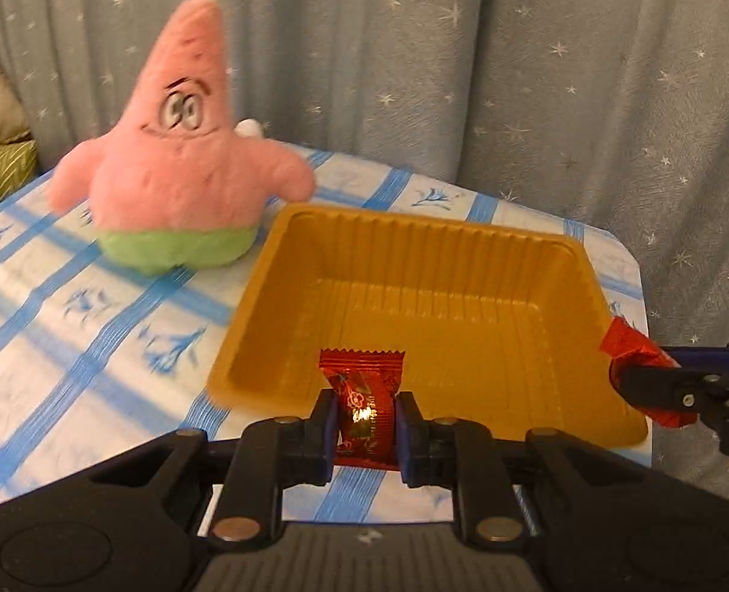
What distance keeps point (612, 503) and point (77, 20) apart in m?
1.040

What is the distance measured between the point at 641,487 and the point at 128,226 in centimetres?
37.4

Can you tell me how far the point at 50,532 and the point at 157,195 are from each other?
316 millimetres

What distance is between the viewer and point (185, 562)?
50 mm

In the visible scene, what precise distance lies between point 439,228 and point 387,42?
0.864 feet

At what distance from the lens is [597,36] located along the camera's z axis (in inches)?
16.94

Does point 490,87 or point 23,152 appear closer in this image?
point 490,87

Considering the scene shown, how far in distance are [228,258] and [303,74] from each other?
1.385 ft

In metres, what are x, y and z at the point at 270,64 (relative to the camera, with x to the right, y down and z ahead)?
(-0.149, -0.365, 0.630)

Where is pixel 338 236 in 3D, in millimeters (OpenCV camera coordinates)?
(-23, -53, 394)

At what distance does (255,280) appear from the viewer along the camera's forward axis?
31.3cm

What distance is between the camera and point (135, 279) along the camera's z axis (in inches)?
15.65

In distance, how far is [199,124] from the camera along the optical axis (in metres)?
0.341

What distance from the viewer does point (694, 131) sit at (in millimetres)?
415

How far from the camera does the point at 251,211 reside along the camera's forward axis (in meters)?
0.380

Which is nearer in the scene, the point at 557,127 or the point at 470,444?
the point at 470,444

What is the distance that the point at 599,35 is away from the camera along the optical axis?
1.404 ft

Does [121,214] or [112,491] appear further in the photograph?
[121,214]

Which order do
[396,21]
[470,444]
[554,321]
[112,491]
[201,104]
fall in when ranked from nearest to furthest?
[112,491], [470,444], [201,104], [554,321], [396,21]

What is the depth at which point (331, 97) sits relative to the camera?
0.663 m

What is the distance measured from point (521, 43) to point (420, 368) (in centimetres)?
43.5

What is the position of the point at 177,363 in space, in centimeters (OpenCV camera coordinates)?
(-14.9, 5.4, 33.3)

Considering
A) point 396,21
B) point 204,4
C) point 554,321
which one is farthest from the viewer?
point 396,21
